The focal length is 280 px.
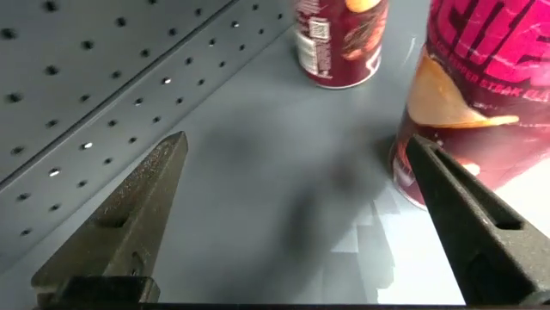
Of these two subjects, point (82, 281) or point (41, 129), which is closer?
point (82, 281)

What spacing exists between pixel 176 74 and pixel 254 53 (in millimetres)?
80

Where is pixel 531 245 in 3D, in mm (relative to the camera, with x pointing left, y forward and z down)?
(-66, 71, 22)

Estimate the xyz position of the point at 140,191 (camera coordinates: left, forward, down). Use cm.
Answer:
(4.2, 8.7, 1.0)

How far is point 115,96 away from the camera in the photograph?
0.19 meters

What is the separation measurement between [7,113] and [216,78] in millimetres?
142

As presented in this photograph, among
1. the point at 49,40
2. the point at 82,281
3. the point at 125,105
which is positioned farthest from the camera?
the point at 125,105

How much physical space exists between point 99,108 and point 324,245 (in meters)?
0.18

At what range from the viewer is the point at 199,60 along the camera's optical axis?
22.5cm

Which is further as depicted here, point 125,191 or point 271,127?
point 271,127

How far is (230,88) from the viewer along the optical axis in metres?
0.25

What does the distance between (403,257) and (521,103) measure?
110mm

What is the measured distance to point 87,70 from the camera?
0.17 meters

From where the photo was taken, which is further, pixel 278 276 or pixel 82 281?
pixel 278 276

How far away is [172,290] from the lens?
179 millimetres

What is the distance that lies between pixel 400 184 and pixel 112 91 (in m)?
0.20

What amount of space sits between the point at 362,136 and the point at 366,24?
0.07 meters

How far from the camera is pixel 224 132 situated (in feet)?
0.76

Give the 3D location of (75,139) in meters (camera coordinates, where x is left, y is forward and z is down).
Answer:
(0.137, 0.191, -0.013)

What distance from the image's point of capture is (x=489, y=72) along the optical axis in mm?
83

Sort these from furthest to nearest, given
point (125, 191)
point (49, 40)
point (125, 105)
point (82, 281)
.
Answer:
point (125, 105), point (49, 40), point (125, 191), point (82, 281)

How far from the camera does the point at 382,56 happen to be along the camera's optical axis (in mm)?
238

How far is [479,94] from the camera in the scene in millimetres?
91
